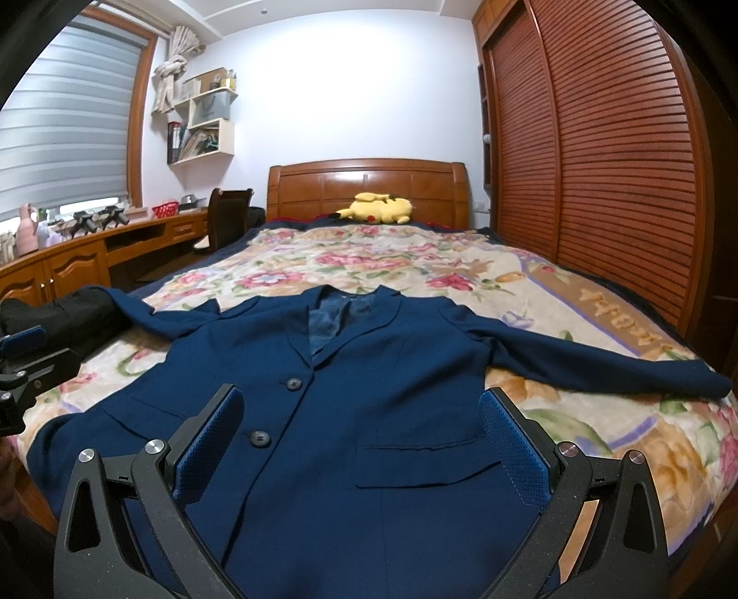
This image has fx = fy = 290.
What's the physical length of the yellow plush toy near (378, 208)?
About 39.4 centimetres.

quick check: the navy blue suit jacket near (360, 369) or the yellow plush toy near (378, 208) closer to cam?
The navy blue suit jacket.

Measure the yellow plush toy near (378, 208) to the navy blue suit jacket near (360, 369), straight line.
About 150.0 centimetres.

